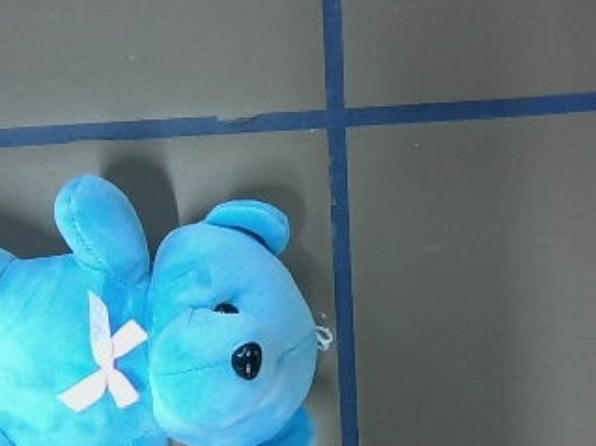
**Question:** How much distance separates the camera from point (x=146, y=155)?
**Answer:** 46.6 cm

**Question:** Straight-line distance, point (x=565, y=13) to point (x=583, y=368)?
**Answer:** 19.2 cm

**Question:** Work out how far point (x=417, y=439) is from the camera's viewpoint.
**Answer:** 47.8 cm

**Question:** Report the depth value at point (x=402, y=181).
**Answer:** 46.9 cm

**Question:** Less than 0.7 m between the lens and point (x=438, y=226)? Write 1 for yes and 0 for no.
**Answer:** 1

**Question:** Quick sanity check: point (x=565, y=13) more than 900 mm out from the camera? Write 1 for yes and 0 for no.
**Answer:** 0

